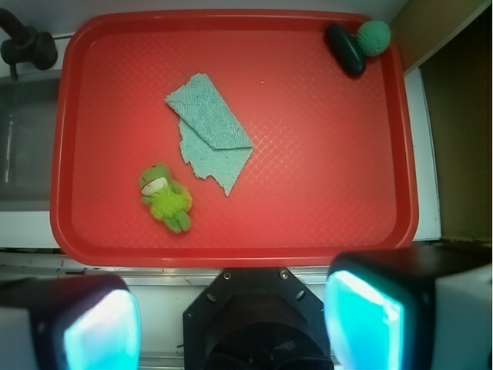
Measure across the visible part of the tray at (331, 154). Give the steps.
Physical size ≈ 40.5 cm
Edges: (55, 139), (411, 139)
Apparent size = 411 - 55 = 356 px
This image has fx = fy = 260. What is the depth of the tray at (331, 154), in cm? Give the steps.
Distance = focal length * physical size / apparent size = 260 * 40.5 / 356 = 29.6 cm
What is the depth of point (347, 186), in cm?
28.3
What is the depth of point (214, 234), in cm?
27.9
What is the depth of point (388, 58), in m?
0.289
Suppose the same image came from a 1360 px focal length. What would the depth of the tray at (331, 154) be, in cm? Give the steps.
Distance = focal length * physical size / apparent size = 1360 * 40.5 / 356 = 154.7 cm
